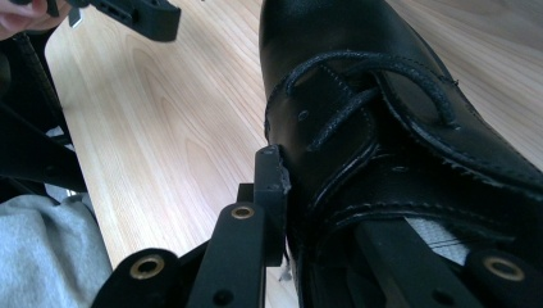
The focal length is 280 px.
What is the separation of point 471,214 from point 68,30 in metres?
0.50

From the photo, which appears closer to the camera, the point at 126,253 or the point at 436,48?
the point at 436,48

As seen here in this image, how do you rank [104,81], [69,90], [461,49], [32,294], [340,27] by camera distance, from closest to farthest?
[340,27] < [461,49] < [32,294] < [104,81] < [69,90]

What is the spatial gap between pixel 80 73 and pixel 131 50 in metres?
0.09

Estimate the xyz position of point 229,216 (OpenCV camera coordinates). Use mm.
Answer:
(-10, 16, 71)

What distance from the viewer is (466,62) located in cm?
17.0

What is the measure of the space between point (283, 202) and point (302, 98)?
4.0 centimetres

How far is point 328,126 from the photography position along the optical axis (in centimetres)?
8.4

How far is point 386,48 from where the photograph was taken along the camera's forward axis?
0.10 meters

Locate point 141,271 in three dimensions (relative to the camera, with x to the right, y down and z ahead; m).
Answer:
(-0.026, 0.024, 0.057)

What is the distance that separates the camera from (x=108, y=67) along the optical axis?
32.8cm

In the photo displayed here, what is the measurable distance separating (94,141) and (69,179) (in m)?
0.10

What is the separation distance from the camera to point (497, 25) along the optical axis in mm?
167

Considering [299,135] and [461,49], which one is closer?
[299,135]

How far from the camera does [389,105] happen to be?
81mm

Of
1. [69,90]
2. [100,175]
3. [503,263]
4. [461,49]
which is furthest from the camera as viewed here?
[69,90]

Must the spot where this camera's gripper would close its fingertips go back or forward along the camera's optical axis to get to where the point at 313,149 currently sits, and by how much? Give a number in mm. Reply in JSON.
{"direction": "back", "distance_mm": 27}

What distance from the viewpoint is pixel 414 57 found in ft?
0.34

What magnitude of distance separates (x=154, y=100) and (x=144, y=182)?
3.27 inches

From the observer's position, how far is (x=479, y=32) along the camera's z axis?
170mm

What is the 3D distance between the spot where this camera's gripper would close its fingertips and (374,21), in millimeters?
74

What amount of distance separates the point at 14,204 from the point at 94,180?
9.7 cm

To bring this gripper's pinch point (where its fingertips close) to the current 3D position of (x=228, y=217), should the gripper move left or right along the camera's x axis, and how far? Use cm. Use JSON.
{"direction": "left", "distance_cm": 1.9}

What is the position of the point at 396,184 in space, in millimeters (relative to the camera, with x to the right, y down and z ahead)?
(33, 8, 72)

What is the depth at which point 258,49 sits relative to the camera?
0.787ft

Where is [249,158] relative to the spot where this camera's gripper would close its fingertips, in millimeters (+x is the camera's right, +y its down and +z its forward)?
(-26, -3, 106)

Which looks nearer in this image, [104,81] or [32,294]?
[32,294]
